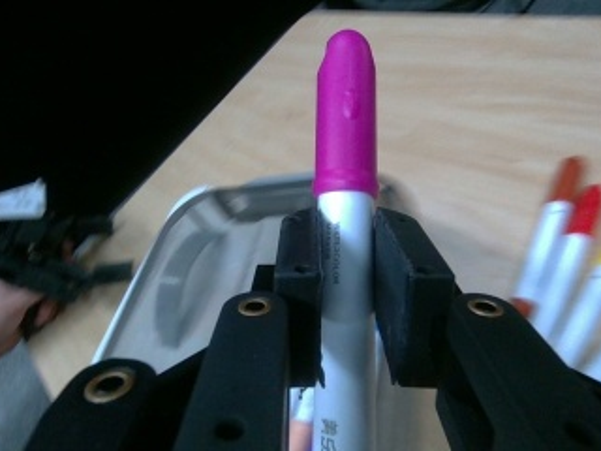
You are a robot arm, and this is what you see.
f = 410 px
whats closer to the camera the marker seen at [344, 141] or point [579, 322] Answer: The marker seen at [344, 141]
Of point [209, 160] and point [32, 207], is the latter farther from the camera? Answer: No
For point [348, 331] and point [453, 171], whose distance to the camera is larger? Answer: Point [453, 171]
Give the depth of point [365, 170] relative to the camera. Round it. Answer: 10 centimeters
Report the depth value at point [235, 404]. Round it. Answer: 5 centimeters
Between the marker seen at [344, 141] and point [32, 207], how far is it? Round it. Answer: 40 centimeters
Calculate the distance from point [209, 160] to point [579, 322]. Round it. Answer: 43 centimeters
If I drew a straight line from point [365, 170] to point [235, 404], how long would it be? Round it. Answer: 7 centimeters
